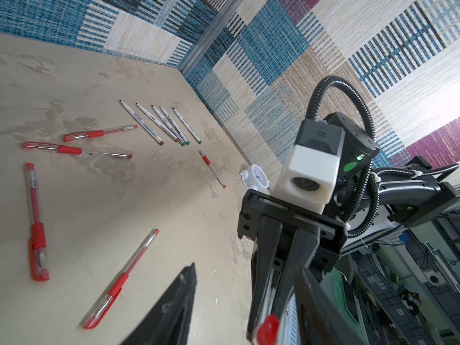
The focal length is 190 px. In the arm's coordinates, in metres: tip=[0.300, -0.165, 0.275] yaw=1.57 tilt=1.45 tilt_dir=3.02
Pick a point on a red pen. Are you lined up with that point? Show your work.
Red pen: pixel (99, 312)
Where the gripper would land if it went straight down: below the picture
Error right in the picture: about -0.003 m
Error up in the picture: about 0.049 m
Picture right, in the arm's axes = (cos(yaw), sin(yaw)) = (cos(1.57), sin(1.57)) = (0.001, 1.000)
Picture up, in the arm's axes = (-sin(yaw), cos(yaw)) = (-1.000, 0.001)
Move = error right * picture right + error up * picture up = -0.003 * (0.001, 1.000) + 0.049 * (-1.000, 0.001) = (-0.049, -0.003) m
Target = tip + move = (0.300, -0.165) + (-0.049, -0.003) = (0.251, -0.168) m
Length of the move = sqrt((-0.049)^2 + (-0.003)^2) = 0.049 m
Lined up (within 0.02 m)? 0.049 >= 0.02, so no
